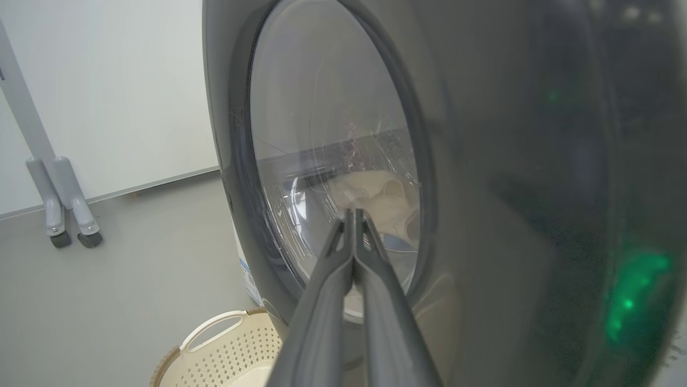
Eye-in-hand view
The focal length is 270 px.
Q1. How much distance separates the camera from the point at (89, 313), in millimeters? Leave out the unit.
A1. 618

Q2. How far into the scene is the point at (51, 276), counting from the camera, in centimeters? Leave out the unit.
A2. 71.5

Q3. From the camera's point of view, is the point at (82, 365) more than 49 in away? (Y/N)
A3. N.

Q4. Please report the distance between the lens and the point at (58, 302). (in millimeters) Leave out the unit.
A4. 650

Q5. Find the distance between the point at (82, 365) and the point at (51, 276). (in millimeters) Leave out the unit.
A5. 403

